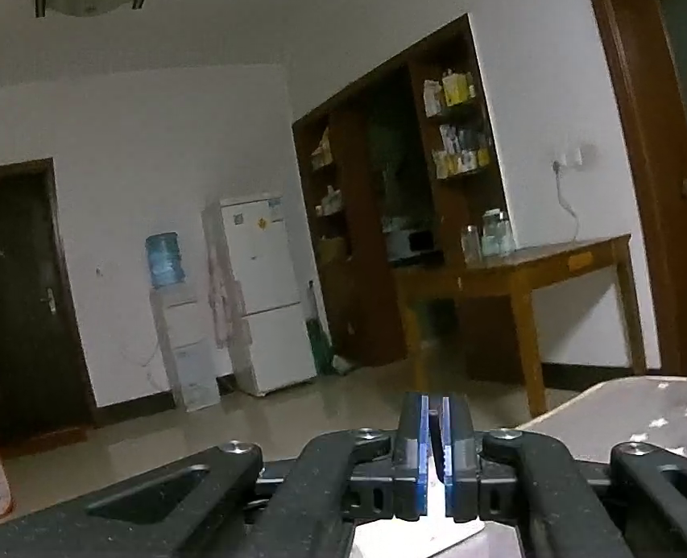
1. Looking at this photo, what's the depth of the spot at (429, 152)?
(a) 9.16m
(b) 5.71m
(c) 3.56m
c
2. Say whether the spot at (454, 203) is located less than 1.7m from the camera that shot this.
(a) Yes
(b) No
b
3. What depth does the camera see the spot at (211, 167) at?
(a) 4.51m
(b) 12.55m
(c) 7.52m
a
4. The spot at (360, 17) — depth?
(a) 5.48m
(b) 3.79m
b
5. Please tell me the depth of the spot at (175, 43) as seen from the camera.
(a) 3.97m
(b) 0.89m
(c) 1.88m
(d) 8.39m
a
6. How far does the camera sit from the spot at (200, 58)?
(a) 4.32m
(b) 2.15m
a
